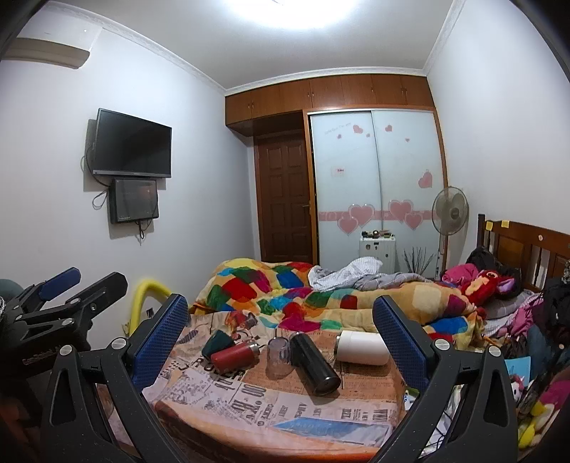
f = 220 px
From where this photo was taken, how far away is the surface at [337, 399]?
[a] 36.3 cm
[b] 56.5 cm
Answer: [a] 36.3 cm
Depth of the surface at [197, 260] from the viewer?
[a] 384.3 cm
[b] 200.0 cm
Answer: [b] 200.0 cm
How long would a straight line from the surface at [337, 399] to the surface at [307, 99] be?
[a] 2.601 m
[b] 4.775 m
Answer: [a] 2.601 m
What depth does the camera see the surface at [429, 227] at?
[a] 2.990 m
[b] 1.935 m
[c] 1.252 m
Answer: [b] 1.935 m
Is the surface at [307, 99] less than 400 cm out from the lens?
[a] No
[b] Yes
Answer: [b] Yes
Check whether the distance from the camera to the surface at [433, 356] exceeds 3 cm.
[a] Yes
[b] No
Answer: [a] Yes
